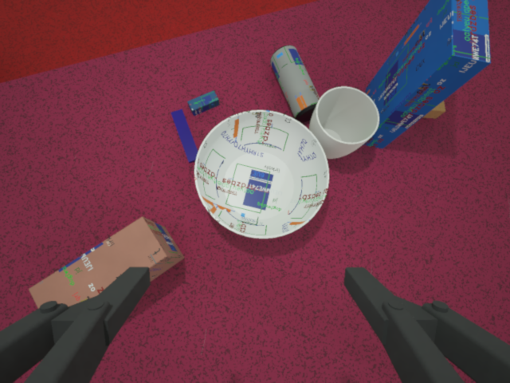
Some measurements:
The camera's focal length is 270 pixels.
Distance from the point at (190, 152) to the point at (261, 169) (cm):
12.8
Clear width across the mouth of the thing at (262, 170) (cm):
19.0
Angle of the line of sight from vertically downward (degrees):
15
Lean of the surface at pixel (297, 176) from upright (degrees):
46
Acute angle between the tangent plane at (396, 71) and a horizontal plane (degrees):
90
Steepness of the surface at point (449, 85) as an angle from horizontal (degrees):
90
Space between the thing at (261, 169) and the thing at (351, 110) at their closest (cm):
0.5
